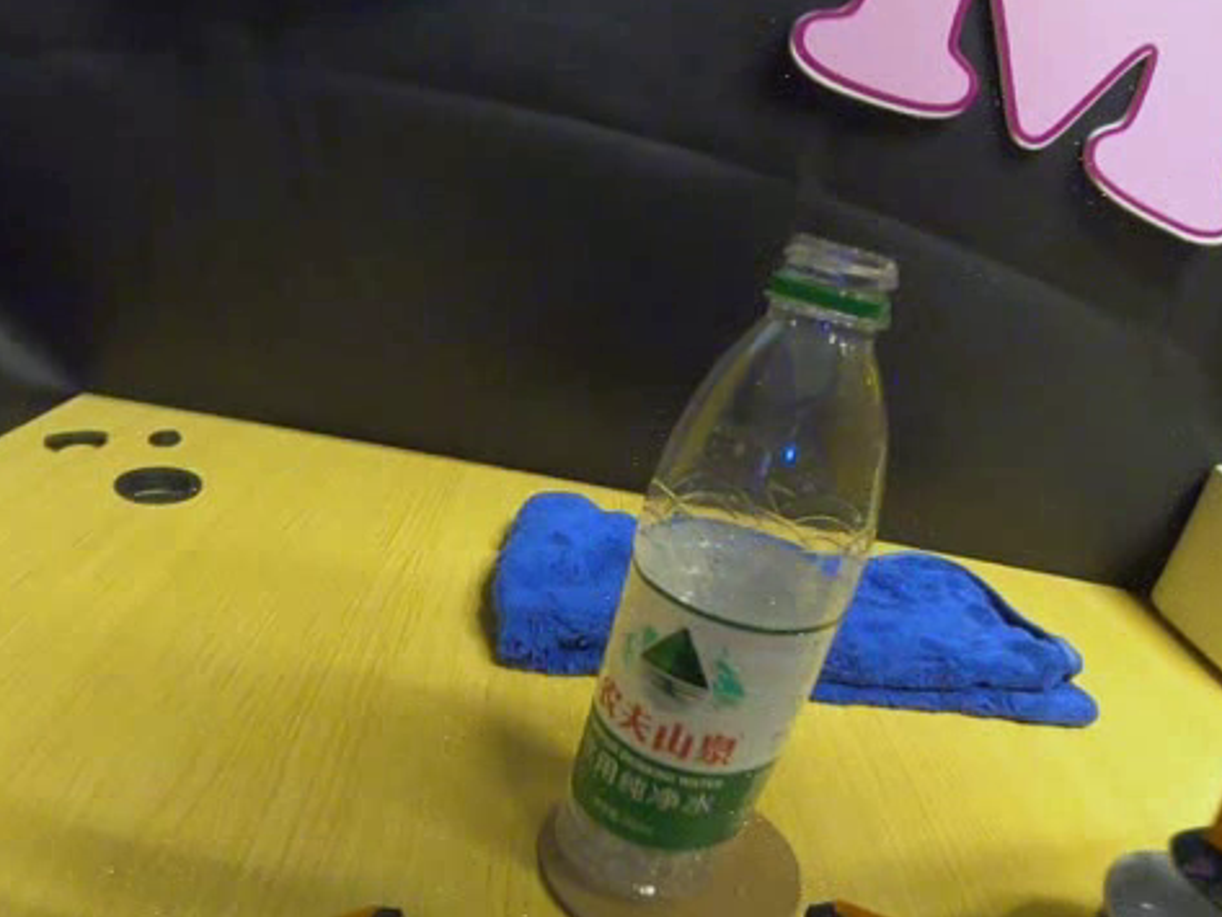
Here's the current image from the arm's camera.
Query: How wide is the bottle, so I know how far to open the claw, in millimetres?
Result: 60 mm
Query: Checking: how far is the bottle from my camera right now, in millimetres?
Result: 199 mm
